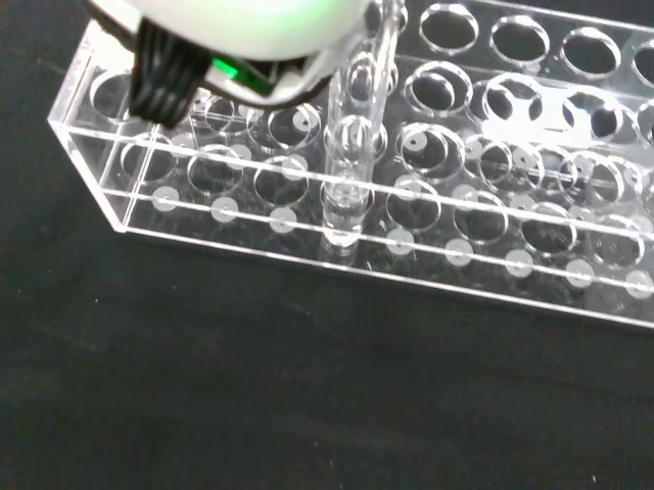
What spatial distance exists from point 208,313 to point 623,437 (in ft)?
0.52

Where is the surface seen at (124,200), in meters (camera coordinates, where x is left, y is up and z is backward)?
(0.078, 0.017, -0.239)

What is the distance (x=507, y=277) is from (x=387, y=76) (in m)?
0.11

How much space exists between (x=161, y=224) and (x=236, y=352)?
6.1 cm

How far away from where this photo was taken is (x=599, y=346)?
0.24 m

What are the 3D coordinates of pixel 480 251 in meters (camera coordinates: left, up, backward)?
(-0.058, -0.002, -0.239)

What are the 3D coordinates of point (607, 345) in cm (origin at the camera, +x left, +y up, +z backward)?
(-10.7, -3.8, -24.3)

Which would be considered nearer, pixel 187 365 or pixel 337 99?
pixel 337 99

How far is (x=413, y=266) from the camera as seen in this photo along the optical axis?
24.9cm

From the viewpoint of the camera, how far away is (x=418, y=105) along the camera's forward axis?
0.21 metres

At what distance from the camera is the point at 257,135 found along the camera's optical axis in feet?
0.77

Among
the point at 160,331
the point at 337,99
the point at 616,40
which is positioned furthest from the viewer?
the point at 160,331

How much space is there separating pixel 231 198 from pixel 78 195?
0.07 metres

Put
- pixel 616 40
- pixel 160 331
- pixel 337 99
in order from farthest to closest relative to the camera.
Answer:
pixel 160 331 → pixel 616 40 → pixel 337 99

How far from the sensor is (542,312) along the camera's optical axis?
24.6cm

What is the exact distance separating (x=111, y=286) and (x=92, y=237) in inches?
0.90

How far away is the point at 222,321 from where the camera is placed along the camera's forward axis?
238 mm

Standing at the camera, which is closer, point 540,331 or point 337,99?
point 337,99

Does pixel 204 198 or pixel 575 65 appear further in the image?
pixel 204 198

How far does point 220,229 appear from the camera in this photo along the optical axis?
25.1 cm

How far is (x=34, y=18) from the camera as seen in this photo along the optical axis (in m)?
0.29

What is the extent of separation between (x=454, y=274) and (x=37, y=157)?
0.18 m

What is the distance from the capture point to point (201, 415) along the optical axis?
0.22 meters
